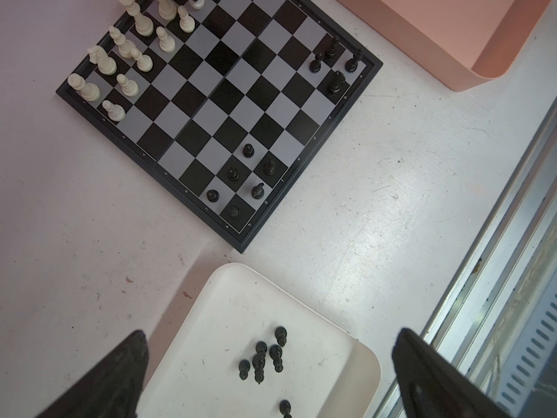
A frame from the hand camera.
Operator: Give the depth of the white tray at (368,369) relative to the camera. Use metres.
Robot: about 0.266 m
Operator: Report the point-to-point distance between the spot at (393,14) and the spot at (4,261). Use metres.
Robot: about 0.483 m
Operator: Now determine: the spot at (4,261) or the spot at (535,186), which is farther from the camera?
Robot: the spot at (535,186)
Operator: Work out how far the spot at (235,384) is from the camera's viewpoint. Use metres.
Robot: about 0.276 m
Operator: Estimate, in the real 3D scene, the distance from the spot at (182,132) to the white tray at (368,369). Use metres.
Robot: about 0.295 m
Operator: Find the distance between the spot at (182,132) and the camera. Use metres.
Robot: about 0.265 m
